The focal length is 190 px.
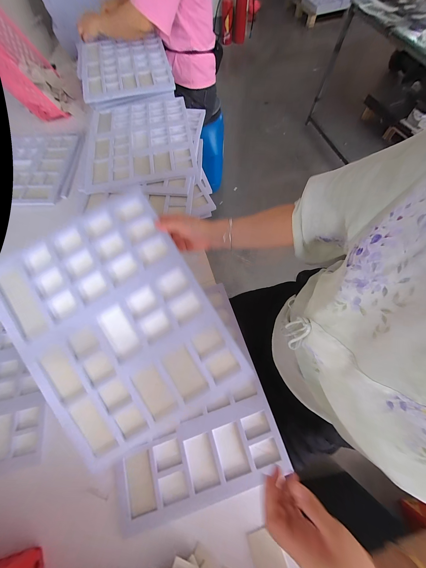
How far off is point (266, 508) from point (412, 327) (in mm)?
294

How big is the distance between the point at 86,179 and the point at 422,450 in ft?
2.740

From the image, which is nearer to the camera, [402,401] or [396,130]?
[402,401]

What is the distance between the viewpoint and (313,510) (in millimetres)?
228

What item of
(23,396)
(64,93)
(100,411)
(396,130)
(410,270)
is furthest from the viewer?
(396,130)

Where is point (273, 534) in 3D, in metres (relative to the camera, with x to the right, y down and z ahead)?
(0.073, 0.304, 0.229)

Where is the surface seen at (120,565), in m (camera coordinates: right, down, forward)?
(-0.171, 0.518, 0.347)

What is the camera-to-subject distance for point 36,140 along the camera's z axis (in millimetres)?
754

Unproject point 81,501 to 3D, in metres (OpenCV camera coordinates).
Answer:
(-0.266, 0.438, 0.381)

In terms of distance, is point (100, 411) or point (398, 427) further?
point (100, 411)

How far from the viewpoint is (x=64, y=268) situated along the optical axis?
36.1 centimetres

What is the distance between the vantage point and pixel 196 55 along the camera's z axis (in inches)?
34.12

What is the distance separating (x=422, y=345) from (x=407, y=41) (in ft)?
6.428

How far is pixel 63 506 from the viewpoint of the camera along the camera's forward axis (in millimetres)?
376

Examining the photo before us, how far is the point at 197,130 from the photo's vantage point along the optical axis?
66.6 cm

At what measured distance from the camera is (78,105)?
86.5cm

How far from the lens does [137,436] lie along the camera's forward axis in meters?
0.345

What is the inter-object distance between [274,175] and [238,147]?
0.384 meters

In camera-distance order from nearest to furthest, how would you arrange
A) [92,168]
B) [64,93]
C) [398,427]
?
[398,427], [92,168], [64,93]

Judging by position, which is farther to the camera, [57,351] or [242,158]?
[242,158]

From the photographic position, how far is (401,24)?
105.4cm

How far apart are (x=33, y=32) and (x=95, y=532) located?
2266 millimetres
